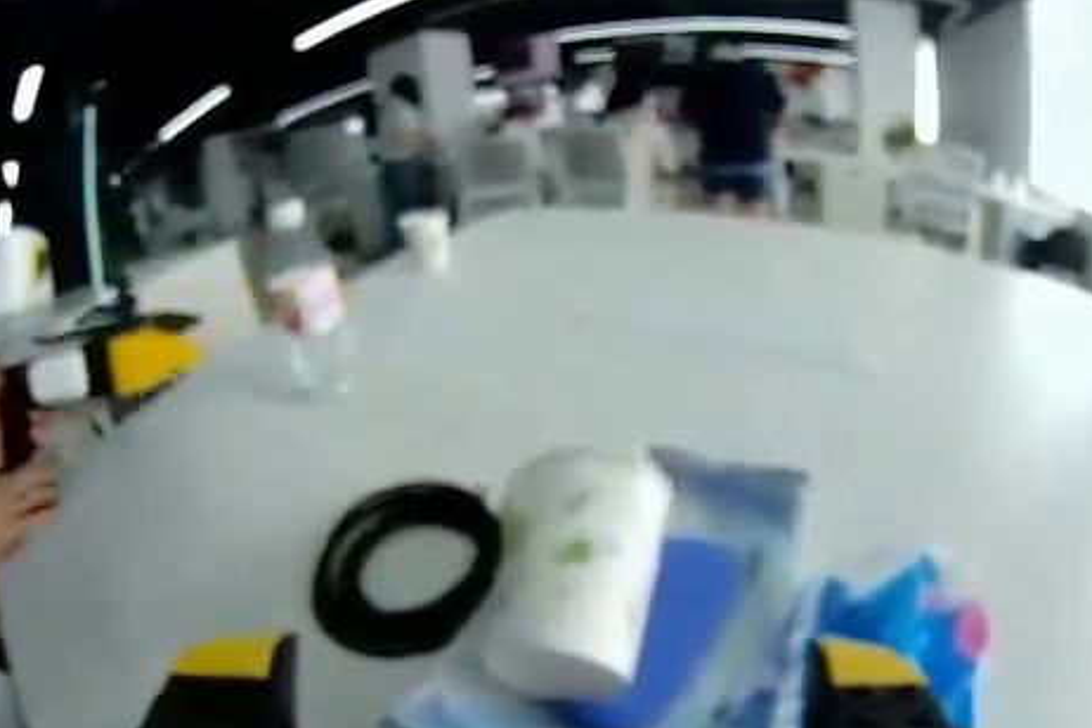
Imagine walking toward the camera from a point far beyond both objects along its line of sight. Which would you reach first, the white paper cup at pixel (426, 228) or the white roll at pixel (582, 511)?
=> The white paper cup.
A laser rangefinder at the camera fires one pulse that strikes both the white paper cup and the white roll. Does the reflection off the white paper cup come back earlier?
=> No.
